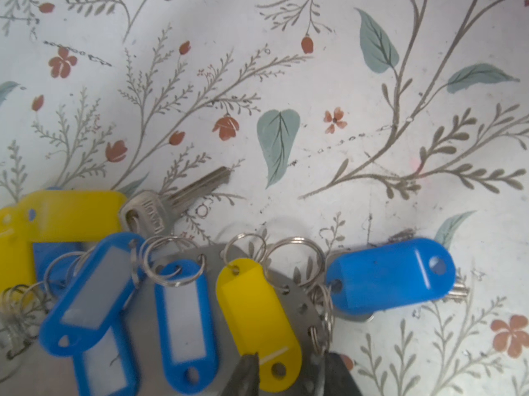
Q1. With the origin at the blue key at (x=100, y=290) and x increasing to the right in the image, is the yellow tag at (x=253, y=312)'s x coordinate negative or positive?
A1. positive

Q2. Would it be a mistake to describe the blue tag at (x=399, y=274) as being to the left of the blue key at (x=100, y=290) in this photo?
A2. yes

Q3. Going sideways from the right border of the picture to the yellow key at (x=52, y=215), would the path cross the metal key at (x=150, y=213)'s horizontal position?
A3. yes

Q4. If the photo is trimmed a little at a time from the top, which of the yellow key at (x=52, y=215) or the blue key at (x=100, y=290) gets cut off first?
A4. the yellow key

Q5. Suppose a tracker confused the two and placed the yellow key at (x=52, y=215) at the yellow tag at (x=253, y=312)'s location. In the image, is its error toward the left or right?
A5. right

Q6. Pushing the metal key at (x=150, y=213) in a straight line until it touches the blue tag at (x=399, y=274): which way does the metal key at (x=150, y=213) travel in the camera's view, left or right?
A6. right

